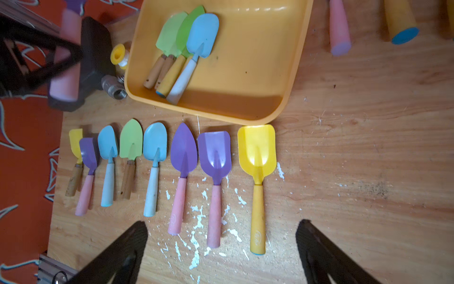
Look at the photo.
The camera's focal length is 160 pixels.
Q1. What depth does the camera see the yellow-orange storage box at 258,61 at? A rough figure will do.
A1. 32 cm

Q2. Is the gripper to the left of the yellow-orange storage box at 258,61 in the image? (Y/N)
A2. Y

Q3. Teleop check: in the wrist view, should I jog up or down to line up with the yellow-orange storage box at 258,61, and how far? A rough figure will do.
A3. Up: 7 cm

